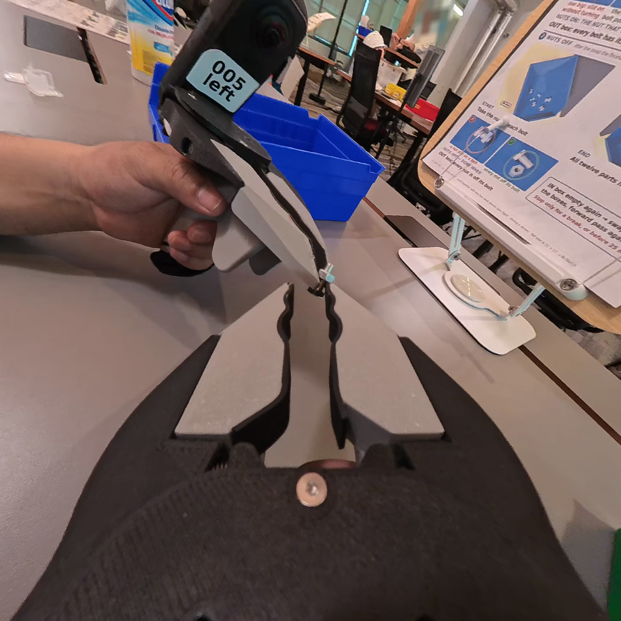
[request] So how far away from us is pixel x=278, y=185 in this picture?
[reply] Roughly 18.3 centimeters.
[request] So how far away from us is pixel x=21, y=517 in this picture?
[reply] Roughly 12.8 centimeters.
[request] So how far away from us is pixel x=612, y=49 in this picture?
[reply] Roughly 25.3 centimeters.
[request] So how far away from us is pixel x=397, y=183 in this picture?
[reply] Roughly 261.3 centimeters.
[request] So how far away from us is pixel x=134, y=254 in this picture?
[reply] Roughly 25.8 centimeters.
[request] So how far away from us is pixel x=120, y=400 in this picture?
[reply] Roughly 17.5 centimeters.
